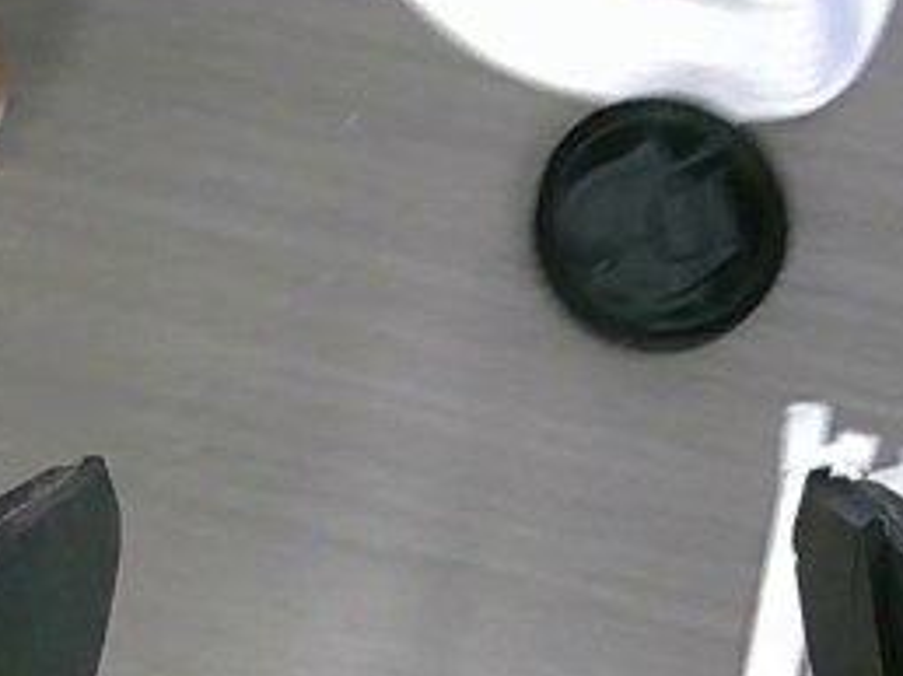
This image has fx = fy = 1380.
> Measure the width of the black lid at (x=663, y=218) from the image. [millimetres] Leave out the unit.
87
